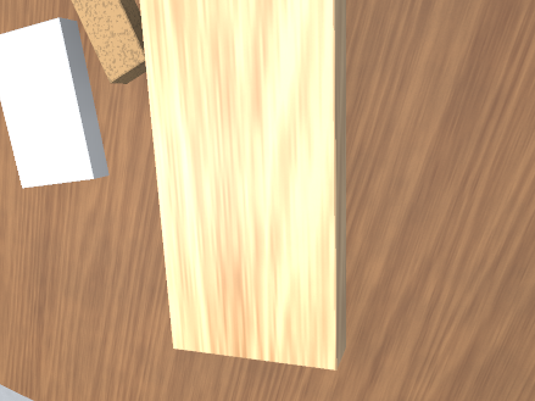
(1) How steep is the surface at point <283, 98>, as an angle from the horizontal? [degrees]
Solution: approximately 0°
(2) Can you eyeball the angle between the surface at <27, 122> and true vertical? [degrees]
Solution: approximately 90°
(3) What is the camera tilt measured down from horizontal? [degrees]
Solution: approximately 69°
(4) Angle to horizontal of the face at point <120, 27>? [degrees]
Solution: approximately 0°
